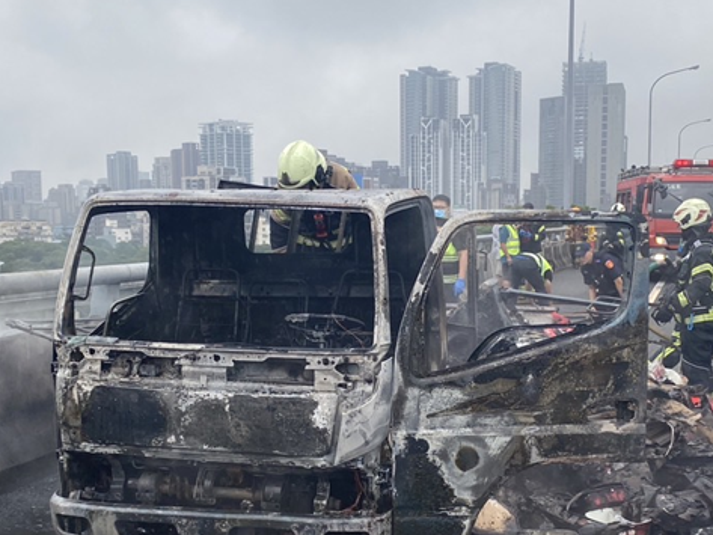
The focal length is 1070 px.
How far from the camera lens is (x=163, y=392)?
16.3ft

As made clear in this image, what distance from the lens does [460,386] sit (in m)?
5.19

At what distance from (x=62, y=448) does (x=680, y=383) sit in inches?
203

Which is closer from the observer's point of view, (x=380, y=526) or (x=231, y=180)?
(x=380, y=526)

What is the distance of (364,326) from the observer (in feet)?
20.1

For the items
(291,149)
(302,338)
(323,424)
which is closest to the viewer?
(323,424)

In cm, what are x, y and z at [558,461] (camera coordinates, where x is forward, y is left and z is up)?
(519, -100, -96)

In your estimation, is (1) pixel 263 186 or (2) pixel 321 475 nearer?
(2) pixel 321 475

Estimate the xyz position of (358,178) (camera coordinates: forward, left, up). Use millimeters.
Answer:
(9698, -16, 780)

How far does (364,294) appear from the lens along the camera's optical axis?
6.41 m

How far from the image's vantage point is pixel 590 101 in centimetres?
5295

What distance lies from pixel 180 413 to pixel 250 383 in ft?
1.18

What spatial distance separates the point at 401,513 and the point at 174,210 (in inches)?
93.0

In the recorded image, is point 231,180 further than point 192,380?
Yes

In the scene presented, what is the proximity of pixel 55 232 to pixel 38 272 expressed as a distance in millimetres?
431

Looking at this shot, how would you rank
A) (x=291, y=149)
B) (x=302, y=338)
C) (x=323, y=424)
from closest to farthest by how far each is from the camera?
(x=323, y=424) → (x=302, y=338) → (x=291, y=149)

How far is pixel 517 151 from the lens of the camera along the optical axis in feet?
182

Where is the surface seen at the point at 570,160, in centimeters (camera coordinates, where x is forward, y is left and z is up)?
(3417, -676, 333)

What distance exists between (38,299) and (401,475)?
4.10 meters

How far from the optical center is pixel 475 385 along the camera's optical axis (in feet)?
17.0

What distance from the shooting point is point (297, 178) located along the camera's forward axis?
7503mm

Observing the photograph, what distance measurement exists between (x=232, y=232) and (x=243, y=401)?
195 centimetres

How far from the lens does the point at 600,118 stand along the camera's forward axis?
2142 inches
